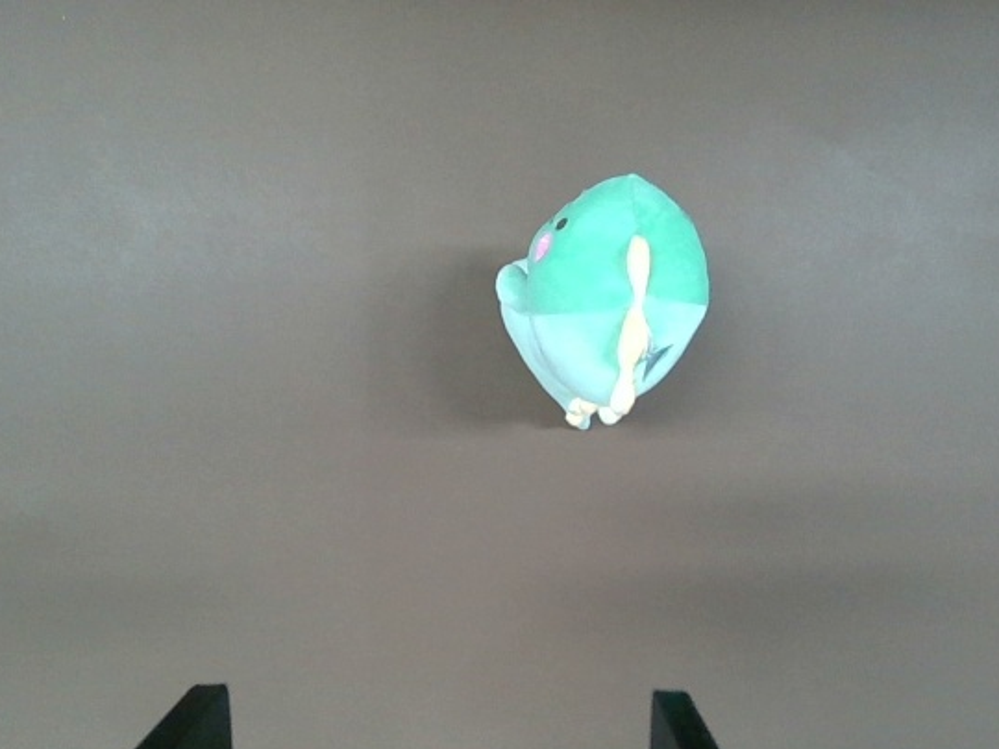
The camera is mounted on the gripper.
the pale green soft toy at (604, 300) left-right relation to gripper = right
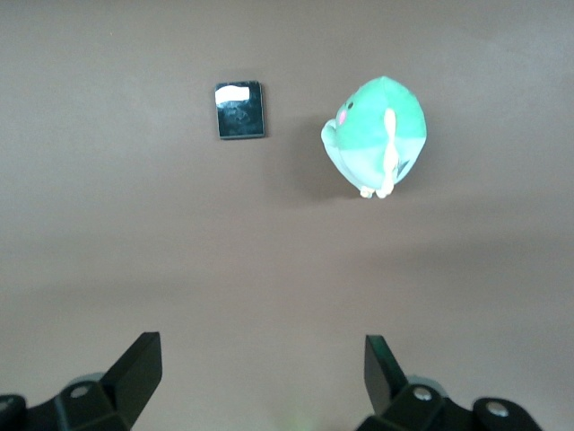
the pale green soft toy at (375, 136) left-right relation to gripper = right
